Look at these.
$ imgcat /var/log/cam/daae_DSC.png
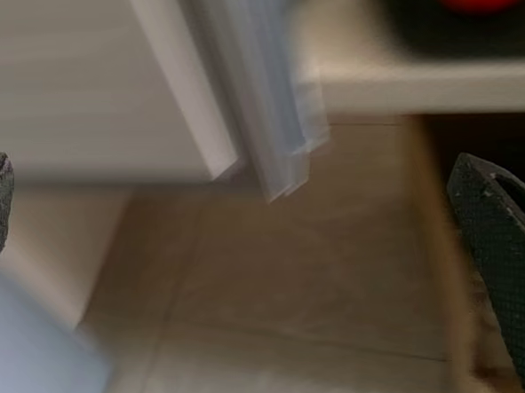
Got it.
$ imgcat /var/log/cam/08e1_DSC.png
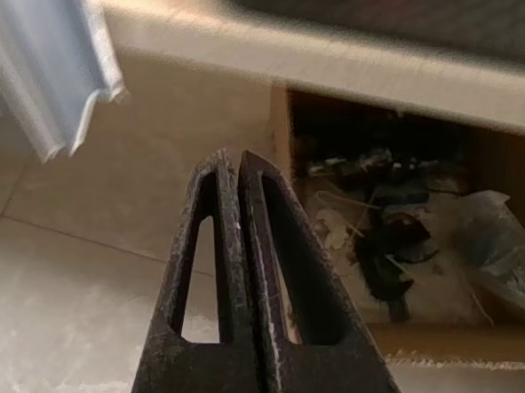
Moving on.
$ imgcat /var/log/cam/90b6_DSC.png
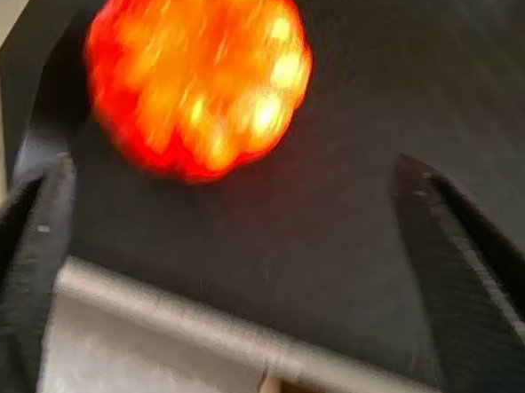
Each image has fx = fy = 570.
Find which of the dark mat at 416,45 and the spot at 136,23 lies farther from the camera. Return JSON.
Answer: {"estimate": "dark mat at 416,45"}
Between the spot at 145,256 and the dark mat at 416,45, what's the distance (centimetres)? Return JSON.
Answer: {"estimate_cm": 14}
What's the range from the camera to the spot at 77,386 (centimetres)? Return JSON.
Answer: {"estimate_cm": 101}
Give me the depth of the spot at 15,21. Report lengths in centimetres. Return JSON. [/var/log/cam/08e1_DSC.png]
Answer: {"estimate_cm": 29}
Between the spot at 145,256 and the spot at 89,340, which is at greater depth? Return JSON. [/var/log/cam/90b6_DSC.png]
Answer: {"estimate": "spot at 89,340"}
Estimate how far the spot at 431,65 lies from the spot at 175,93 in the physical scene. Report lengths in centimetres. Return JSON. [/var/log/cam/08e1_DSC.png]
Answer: {"estimate_cm": 106}
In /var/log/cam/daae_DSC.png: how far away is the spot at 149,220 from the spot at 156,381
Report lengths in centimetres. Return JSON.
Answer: {"estimate_cm": 44}
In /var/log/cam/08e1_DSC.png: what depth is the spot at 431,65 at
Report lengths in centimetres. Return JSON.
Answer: {"estimate_cm": 33}
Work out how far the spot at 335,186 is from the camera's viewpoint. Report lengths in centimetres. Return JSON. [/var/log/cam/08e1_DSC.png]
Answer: {"estimate_cm": 121}
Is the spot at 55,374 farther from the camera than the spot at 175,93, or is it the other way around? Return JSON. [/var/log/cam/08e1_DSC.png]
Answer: {"estimate": "spot at 175,93"}
